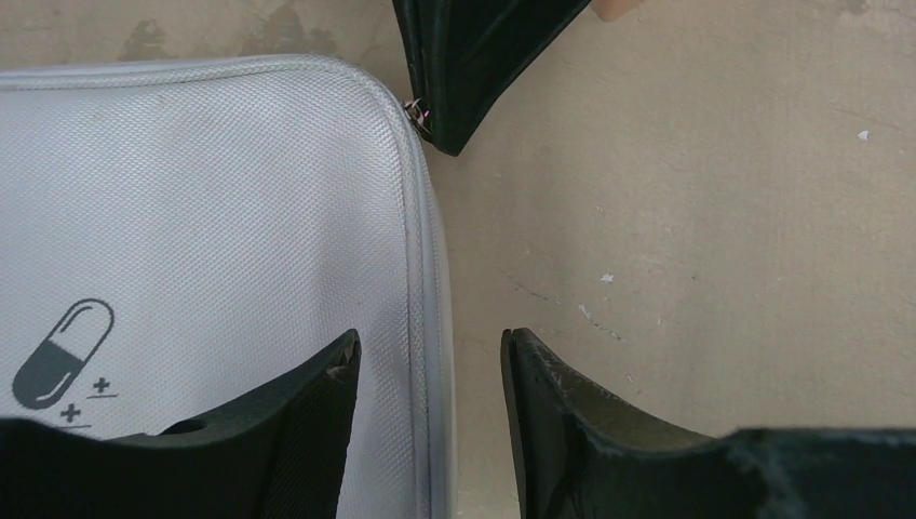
To center on the pill logo at x=49, y=372, the arm must translate left.
The pill logo at x=49, y=372 is at a depth of 16.2 cm.
